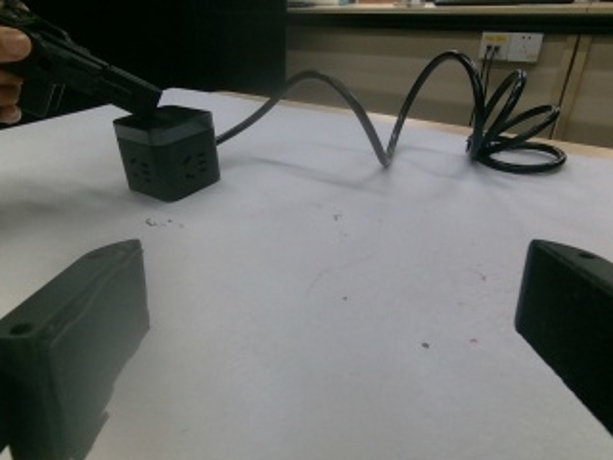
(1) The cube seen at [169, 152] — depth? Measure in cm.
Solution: Depth: 29.4 cm.
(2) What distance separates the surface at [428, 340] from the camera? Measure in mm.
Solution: 186 mm from the camera.
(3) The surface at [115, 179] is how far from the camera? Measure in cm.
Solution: 35.2 cm.
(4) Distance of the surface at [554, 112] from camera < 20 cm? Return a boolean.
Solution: false
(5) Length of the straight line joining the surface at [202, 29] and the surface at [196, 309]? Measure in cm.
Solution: approx 110.7 cm
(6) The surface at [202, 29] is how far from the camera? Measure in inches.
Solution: That's 44.0 in.
